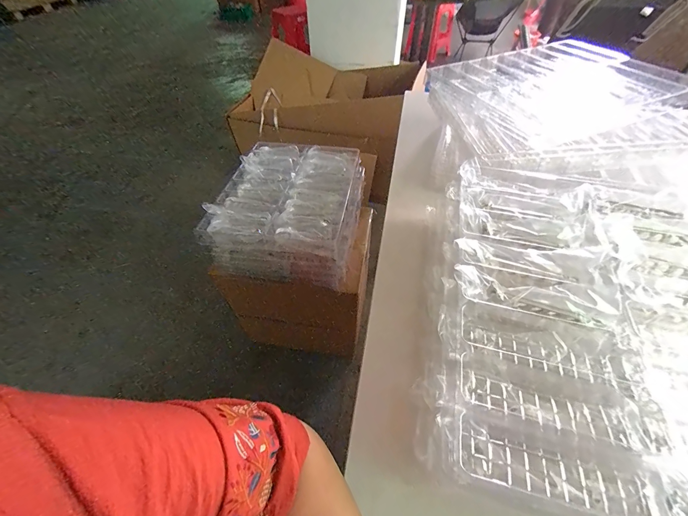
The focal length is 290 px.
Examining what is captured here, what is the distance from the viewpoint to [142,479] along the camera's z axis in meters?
0.168

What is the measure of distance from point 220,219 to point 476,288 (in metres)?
0.593

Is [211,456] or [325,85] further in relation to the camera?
[325,85]

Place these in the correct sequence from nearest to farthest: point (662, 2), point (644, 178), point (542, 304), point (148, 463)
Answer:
point (148, 463) < point (542, 304) < point (644, 178) < point (662, 2)

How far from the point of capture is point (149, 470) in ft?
0.568

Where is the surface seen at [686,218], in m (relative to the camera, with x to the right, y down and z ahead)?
(0.459, -0.054, 0.393)

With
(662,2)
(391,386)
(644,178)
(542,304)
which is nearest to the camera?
(542,304)

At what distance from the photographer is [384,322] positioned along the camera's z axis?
1.461 feet

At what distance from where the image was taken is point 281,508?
25.8 cm

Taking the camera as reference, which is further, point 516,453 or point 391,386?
point 391,386

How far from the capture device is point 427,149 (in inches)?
29.10

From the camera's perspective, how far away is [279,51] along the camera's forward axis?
1436 millimetres

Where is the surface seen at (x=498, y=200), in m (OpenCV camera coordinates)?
(0.219, -0.083, 0.417)

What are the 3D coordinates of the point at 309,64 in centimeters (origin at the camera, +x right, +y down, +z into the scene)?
(-18.8, -105.7, 160.0)

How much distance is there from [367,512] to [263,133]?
1.545 m

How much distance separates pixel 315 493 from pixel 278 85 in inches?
70.15

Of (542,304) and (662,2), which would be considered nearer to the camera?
(542,304)

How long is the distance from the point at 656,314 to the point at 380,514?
37.4cm

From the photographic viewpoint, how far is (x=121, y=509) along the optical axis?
157 mm

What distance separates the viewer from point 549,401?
27.6 centimetres

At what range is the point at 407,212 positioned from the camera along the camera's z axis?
588 mm

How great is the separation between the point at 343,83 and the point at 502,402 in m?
1.712

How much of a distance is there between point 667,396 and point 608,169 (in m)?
0.416
